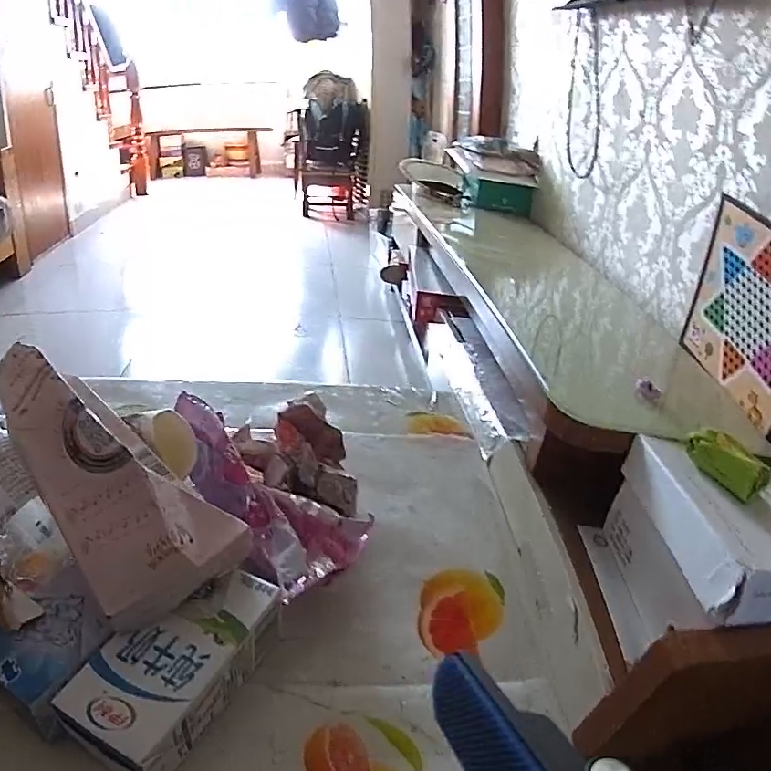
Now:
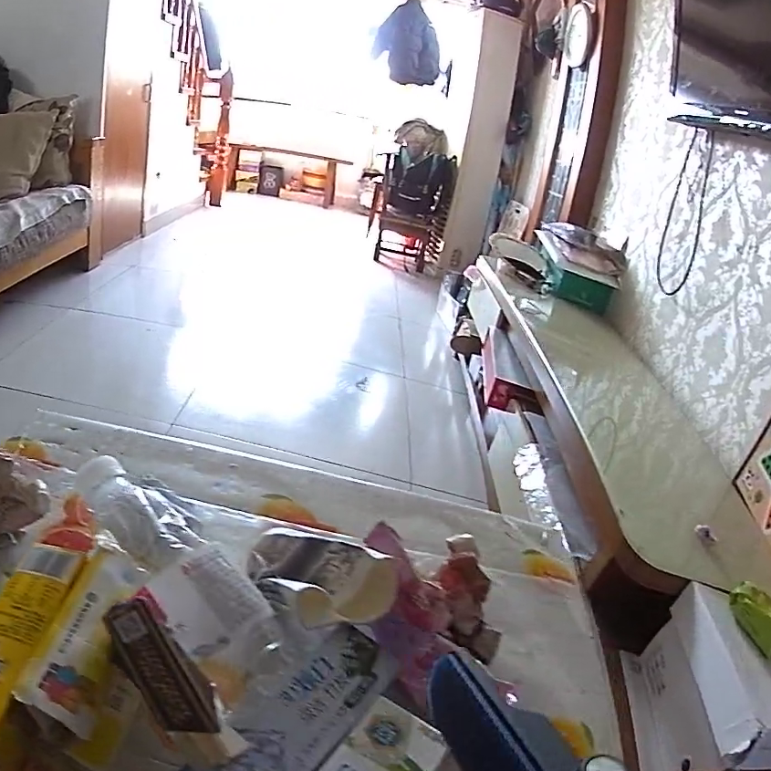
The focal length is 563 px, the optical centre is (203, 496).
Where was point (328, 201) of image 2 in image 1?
[255, 170]
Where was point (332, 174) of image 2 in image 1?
[254, 143]
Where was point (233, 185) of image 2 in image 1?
[158, 173]
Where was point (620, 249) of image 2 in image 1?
[532, 149]
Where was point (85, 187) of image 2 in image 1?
[1, 197]
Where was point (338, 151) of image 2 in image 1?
[257, 120]
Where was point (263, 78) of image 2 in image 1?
[169, 64]
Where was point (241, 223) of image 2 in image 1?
[170, 206]
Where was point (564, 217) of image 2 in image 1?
[475, 132]
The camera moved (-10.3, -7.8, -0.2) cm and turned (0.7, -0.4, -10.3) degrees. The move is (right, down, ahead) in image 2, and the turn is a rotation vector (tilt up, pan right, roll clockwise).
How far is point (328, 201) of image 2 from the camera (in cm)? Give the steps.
Match in image 1: (255, 170)
Lens distortion: too large to triangulate
Depth ≈ 405.3 cm
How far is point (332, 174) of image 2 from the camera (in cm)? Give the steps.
Match in image 1: (254, 143)
Lens distortion: too large to triangulate
Depth ≈ 396.3 cm
